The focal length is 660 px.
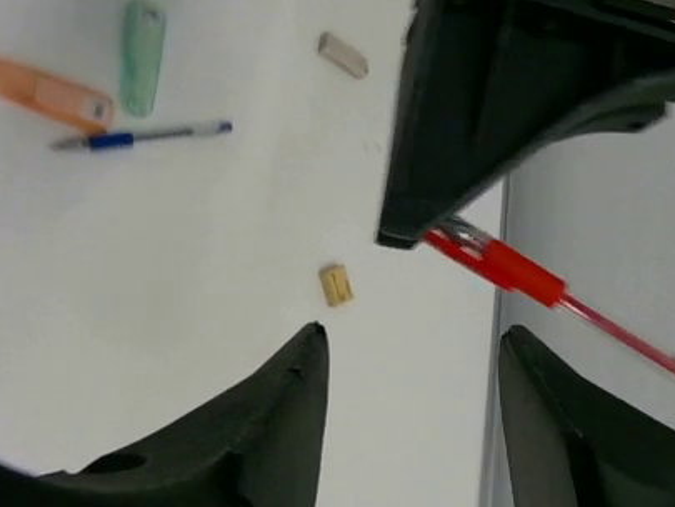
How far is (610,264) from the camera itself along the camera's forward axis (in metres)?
0.74

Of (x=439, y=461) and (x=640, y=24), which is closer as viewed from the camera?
(x=640, y=24)

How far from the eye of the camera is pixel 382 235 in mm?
206

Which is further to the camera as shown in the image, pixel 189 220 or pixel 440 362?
pixel 440 362

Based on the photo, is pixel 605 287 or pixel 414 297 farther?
pixel 605 287

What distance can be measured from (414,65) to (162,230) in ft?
1.08

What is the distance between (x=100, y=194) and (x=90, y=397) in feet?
0.44

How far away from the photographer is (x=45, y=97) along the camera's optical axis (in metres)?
0.43

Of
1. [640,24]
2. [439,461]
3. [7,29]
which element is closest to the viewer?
[640,24]

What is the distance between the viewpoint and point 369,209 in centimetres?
63.0

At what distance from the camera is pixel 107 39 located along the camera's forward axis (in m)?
0.47

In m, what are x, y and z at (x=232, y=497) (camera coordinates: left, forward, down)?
(0.011, 0.074, 0.027)

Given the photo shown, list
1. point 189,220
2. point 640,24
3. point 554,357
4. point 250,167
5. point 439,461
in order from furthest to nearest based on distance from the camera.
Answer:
point 439,461 → point 250,167 → point 189,220 → point 640,24 → point 554,357

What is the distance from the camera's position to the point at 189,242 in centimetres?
49.9

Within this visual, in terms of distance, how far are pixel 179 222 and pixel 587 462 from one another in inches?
17.66

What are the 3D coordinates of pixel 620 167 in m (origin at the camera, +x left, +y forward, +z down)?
(-0.347, 0.766, -0.106)

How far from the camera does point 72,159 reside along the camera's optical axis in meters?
0.45

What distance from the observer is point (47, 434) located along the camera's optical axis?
1.386 feet

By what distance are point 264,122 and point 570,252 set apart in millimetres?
428

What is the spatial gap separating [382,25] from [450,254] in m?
0.53

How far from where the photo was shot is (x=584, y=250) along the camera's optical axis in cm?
77.0

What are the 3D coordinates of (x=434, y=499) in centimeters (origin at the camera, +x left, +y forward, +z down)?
(-9.7, 64.8, 24.5)

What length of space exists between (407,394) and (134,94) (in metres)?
0.36
